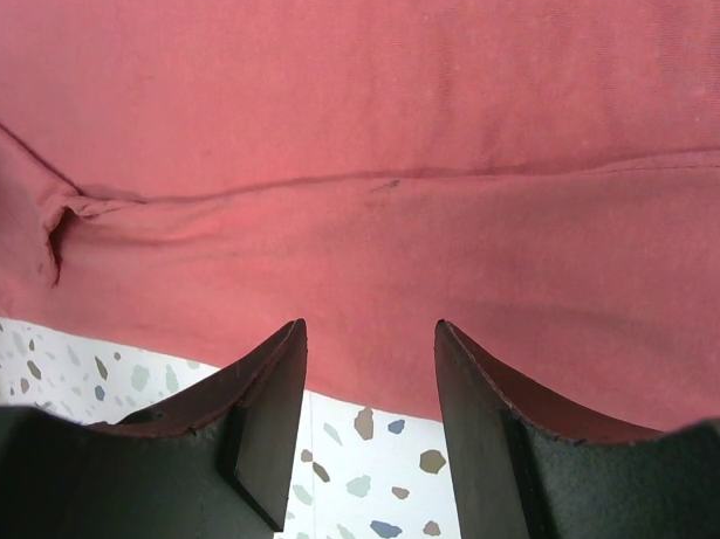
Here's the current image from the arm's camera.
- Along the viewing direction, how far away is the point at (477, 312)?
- 0.196 meters
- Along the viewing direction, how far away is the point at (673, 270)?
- 0.157 meters
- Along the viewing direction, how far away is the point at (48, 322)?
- 0.381 meters
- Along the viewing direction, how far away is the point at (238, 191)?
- 0.245 meters
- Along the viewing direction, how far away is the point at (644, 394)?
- 0.171 meters
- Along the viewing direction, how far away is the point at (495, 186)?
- 0.180 meters
